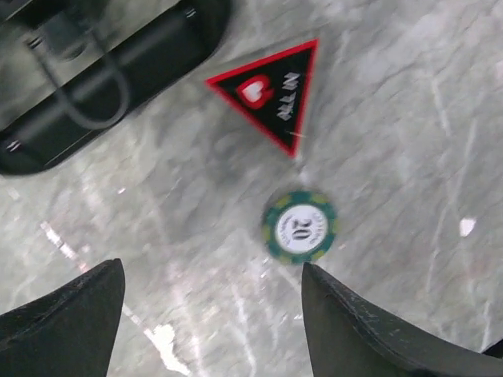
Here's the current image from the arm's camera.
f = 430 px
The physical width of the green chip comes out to 4 cm.
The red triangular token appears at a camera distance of 20 cm.
